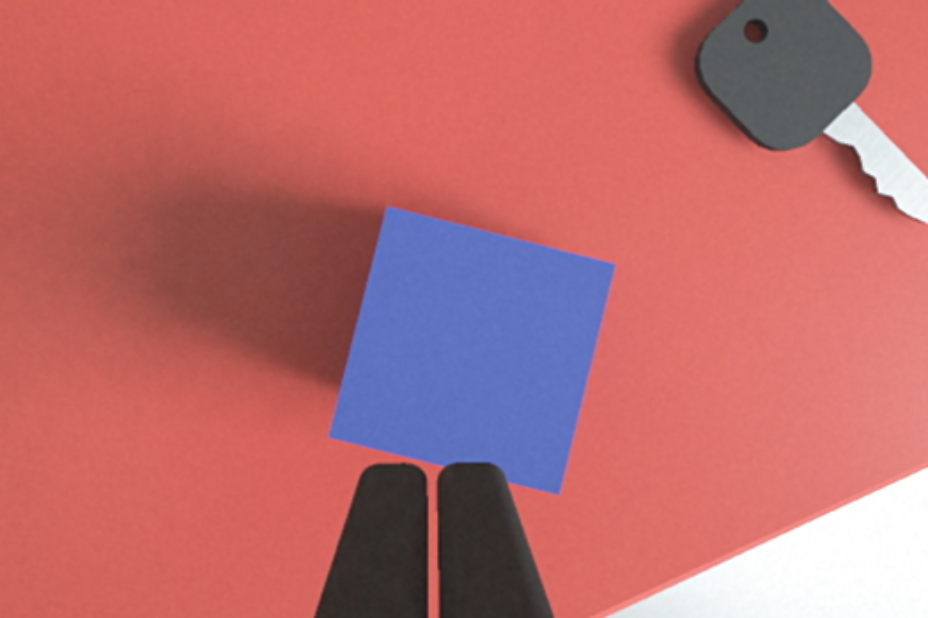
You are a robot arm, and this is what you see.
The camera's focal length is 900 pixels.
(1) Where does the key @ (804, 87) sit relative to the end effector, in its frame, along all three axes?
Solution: right by 6.0 centimetres; up by 2.9 centimetres; forward by 6.3 centimetres
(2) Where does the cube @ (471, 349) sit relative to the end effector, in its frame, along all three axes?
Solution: right by 0.5 centimetres; up by 0.4 centimetres; forward by 2.4 centimetres
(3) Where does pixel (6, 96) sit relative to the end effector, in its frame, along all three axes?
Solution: left by 6.8 centimetres; up by 2.8 centimetres; forward by 6.4 centimetres
